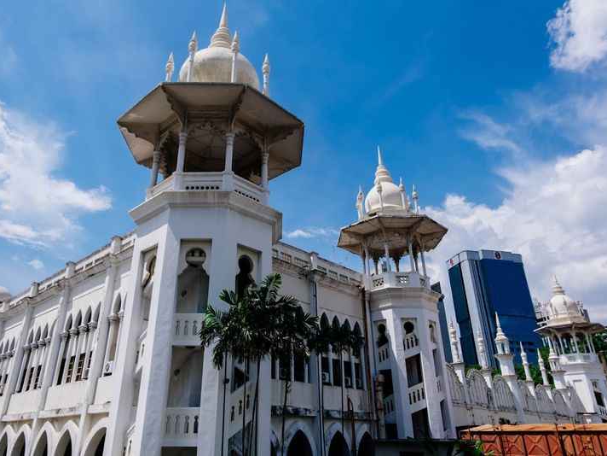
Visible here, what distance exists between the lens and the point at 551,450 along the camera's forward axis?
19.4 metres

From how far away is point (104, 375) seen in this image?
18.9 m

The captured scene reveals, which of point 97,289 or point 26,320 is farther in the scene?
point 26,320

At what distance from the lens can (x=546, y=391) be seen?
38.5m

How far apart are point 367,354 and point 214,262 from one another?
12.6 meters

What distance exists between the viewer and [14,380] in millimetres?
25003

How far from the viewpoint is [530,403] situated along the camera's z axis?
3478 cm

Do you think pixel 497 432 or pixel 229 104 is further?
pixel 497 432

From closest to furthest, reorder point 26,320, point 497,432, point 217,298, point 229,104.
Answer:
point 217,298 < point 229,104 < point 497,432 < point 26,320

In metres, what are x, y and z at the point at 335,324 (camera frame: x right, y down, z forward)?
(1.69, 5.07, 23.61)

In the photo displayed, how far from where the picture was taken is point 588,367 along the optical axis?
43588 mm

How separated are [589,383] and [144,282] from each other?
4461 centimetres

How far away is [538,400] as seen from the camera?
36172 mm

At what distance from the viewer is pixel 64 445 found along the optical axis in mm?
19870

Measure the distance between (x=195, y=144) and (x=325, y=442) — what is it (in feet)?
48.7

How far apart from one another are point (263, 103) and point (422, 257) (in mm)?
14614

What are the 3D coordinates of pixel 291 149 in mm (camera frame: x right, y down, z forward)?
(-581, -3665, 20899)

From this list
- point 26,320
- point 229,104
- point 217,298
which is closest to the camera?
point 217,298

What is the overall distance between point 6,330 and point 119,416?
788 inches

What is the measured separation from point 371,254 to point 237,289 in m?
12.1

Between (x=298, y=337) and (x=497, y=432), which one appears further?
(x=497, y=432)

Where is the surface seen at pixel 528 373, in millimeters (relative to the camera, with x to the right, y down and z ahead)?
(18794, 12112, 37420)

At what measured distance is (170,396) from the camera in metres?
15.7
